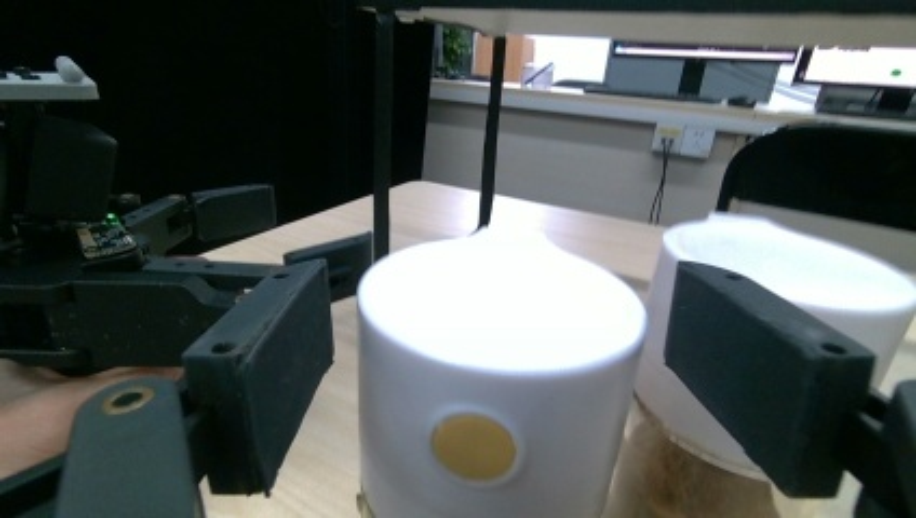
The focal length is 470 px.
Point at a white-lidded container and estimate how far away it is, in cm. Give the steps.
Pixel: (504, 326)
Edges: (359, 373), (634, 373)
Size in the image = 634 − 359 = 275 px
True size ≈ 5.1 cm
Distance from the camera = focal length × true size / size in the image = 470 × 5.1 / 275 = 8.7 cm
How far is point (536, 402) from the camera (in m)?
0.076
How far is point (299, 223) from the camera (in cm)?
51.4
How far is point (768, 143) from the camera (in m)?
0.819
